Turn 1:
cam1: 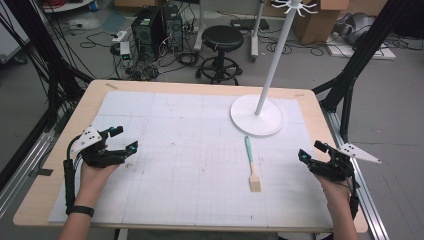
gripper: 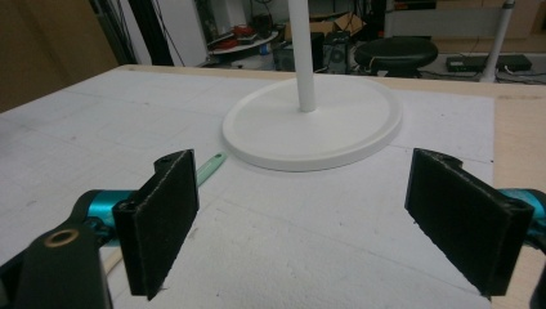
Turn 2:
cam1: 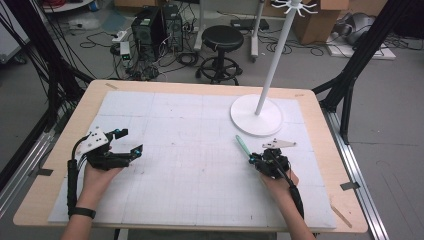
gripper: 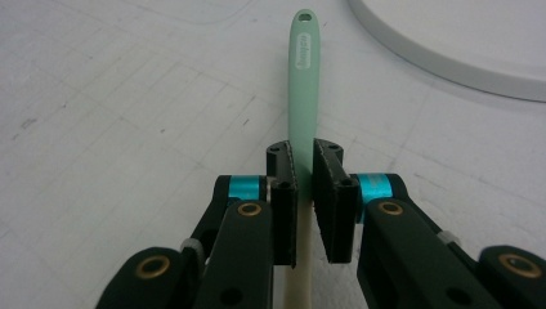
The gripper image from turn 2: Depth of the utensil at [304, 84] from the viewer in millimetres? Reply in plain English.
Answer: About 117mm.
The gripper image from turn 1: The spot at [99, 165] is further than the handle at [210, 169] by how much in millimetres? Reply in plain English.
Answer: Around 46mm, I think.
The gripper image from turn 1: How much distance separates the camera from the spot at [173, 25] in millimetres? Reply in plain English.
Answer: Depth: 2338mm.
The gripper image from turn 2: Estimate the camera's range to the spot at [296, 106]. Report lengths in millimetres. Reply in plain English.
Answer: The depth is 114mm.
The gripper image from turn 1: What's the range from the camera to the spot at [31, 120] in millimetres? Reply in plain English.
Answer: 500mm, roughly.
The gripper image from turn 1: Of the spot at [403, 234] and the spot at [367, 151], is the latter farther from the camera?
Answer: yes
